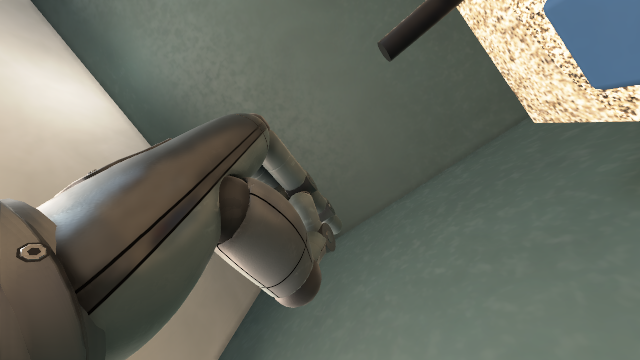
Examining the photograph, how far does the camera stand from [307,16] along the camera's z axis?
1.492m

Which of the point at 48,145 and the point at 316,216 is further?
the point at 48,145

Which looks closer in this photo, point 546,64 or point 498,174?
point 546,64

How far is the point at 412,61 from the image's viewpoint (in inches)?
56.82

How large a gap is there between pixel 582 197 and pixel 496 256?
303 millimetres

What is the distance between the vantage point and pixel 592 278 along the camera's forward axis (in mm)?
505

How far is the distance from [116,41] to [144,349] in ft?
6.910

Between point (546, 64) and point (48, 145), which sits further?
point (48, 145)

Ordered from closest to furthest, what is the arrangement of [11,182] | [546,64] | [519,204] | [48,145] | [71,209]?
[71,209] → [546,64] → [519,204] → [11,182] → [48,145]

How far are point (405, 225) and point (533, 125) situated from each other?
35.18 inches

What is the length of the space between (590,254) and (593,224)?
10.9 centimetres

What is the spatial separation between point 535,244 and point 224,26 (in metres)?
2.013

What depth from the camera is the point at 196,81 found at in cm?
172.3

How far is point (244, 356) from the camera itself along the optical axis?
1199mm

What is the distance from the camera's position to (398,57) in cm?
145.2

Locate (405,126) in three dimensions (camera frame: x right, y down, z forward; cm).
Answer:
(56.7, -35.5, 153.4)

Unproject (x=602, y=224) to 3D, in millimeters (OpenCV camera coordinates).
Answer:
(717, 113, 588)

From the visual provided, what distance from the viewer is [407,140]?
1.552 meters

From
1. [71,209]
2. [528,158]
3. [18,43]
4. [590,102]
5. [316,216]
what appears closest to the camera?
[71,209]

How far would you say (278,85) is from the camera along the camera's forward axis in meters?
1.622

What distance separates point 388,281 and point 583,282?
56.6cm

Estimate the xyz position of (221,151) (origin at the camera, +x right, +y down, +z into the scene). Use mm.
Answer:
(-39, -11, 91)

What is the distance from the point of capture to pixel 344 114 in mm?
1587
